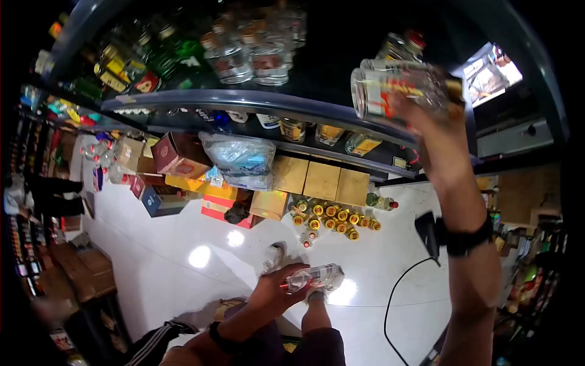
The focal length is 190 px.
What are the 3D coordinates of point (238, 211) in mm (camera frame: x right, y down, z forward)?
(-240, 125, 854)

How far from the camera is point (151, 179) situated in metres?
0.854

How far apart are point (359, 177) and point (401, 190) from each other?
473 millimetres

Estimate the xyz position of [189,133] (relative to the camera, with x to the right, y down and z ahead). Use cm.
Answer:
(-39.2, -20.0, 63.9)

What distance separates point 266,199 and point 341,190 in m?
0.297

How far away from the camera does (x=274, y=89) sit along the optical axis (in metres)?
0.338

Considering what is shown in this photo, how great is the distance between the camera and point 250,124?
627mm

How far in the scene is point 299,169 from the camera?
0.749 metres

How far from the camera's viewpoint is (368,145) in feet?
1.535

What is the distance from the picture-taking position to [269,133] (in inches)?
24.56

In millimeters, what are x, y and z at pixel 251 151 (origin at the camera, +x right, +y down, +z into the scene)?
(-117, -103, 565)

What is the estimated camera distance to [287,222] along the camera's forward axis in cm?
100.5

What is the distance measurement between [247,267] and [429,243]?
1019 mm

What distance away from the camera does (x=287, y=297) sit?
1.007 ft

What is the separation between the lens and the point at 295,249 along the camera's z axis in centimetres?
101.8

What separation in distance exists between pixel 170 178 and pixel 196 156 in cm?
21.1

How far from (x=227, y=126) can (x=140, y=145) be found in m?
0.642

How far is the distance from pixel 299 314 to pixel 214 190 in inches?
32.74
